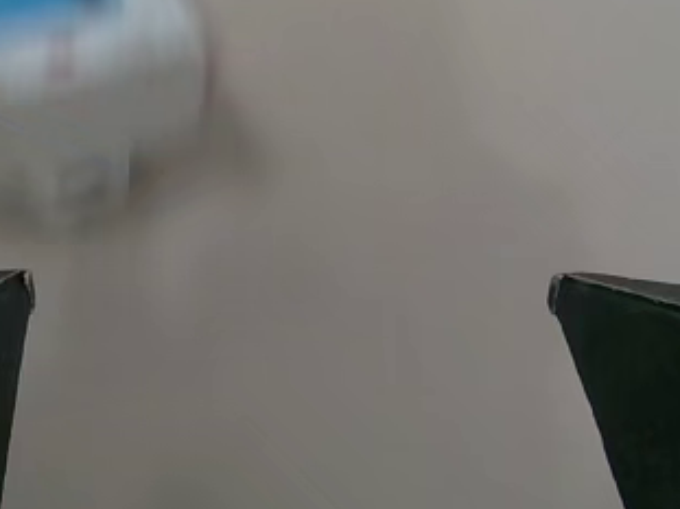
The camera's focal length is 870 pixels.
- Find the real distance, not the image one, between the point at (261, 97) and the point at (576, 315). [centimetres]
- 11.0 centimeters
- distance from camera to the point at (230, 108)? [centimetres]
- 19.2 centimeters
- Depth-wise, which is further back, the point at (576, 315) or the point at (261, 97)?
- The point at (261, 97)
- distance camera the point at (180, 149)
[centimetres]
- 18.4 centimeters
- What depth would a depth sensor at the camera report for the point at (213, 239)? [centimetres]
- 17.7 centimeters
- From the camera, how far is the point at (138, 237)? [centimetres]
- 17.3 centimeters
